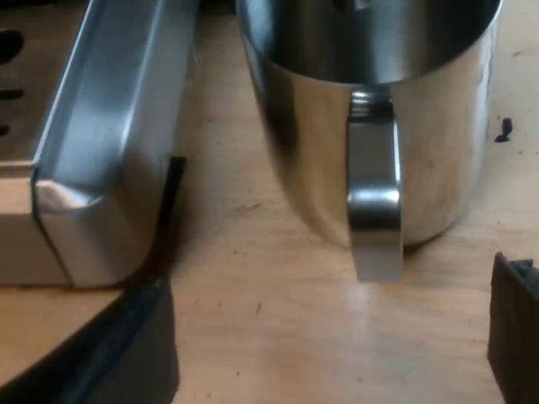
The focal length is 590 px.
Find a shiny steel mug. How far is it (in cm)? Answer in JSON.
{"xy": [370, 45], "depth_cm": 21.9}
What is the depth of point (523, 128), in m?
0.247
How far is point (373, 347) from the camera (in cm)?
20.4
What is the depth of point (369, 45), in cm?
21.9
